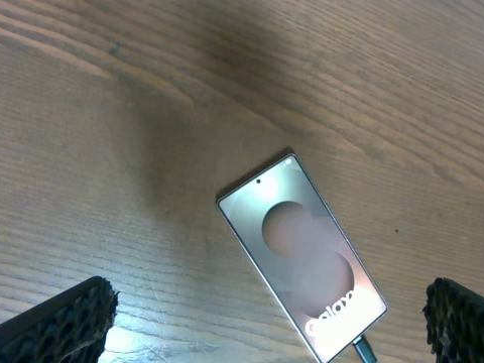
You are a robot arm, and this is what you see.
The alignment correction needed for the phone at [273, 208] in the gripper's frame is 0.1 cm to the right and 6.3 cm down.
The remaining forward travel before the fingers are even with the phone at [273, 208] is 15.8 cm.
